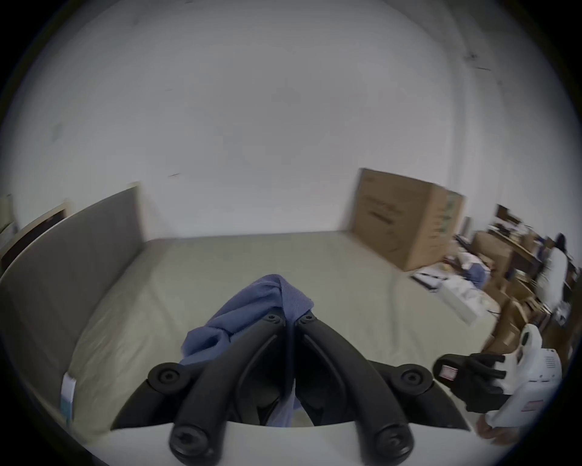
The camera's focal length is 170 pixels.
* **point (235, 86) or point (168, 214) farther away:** Point (168, 214).
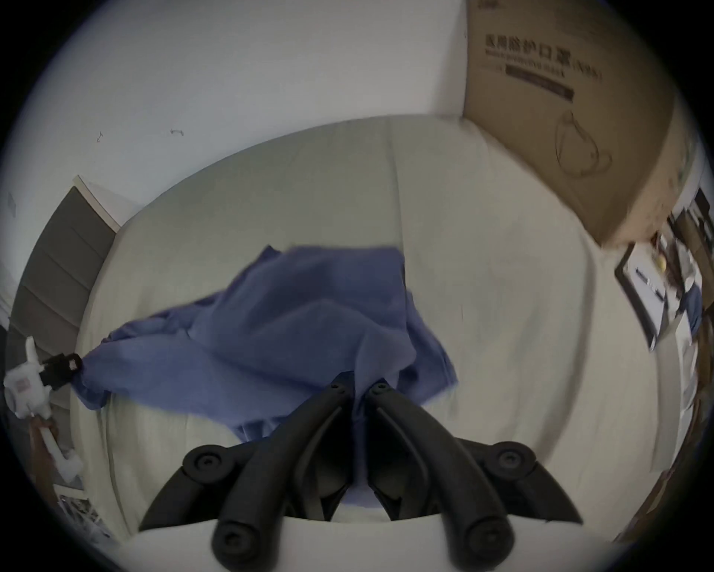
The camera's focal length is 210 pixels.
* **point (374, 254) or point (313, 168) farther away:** Point (313, 168).
